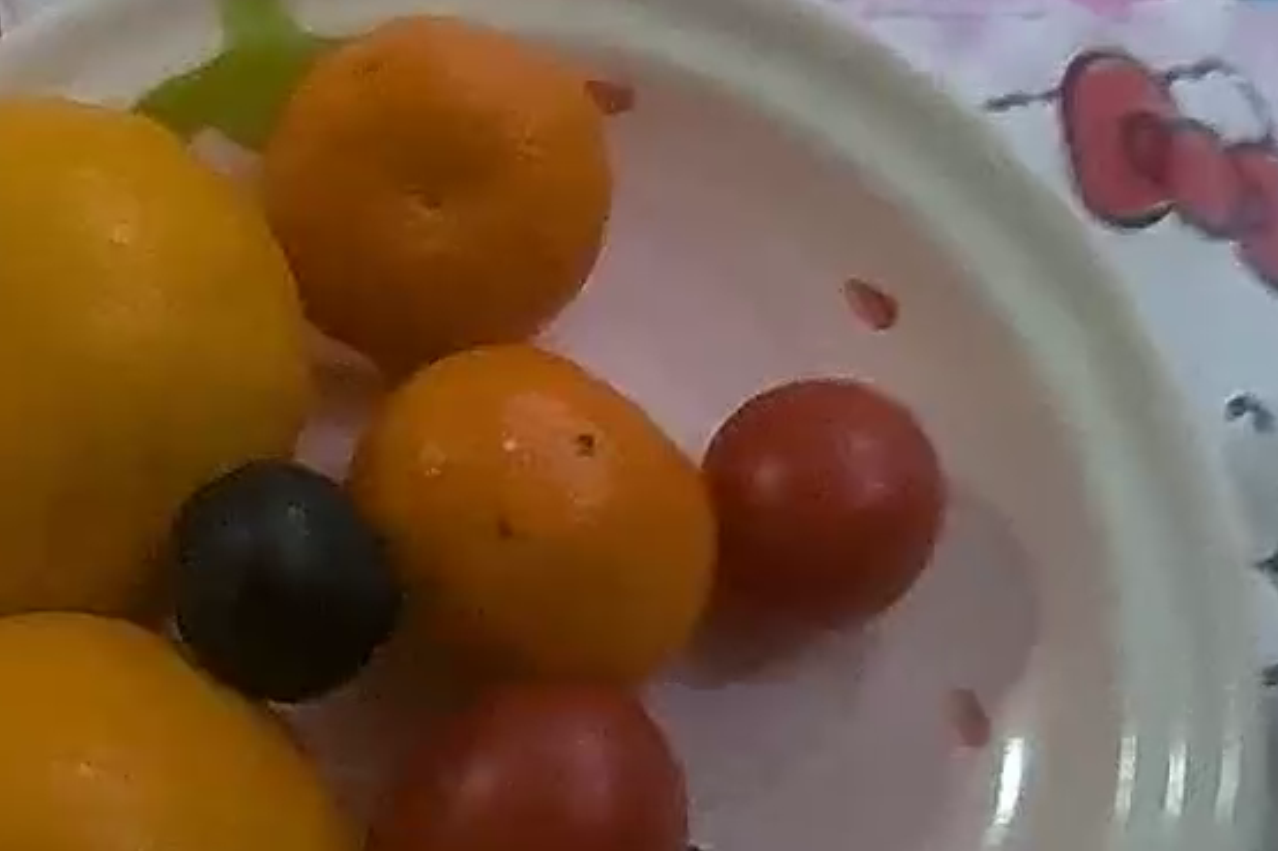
Q: Scanning the picture left to right like English text, which would you reach first, the big orange at [40, 838] or the tangerine at [552, 536]?
A: the big orange
Q: After rotating the image 360 degrees, does the tangerine at [552, 536] appear to the left of the big orange at [40, 838]?
A: no
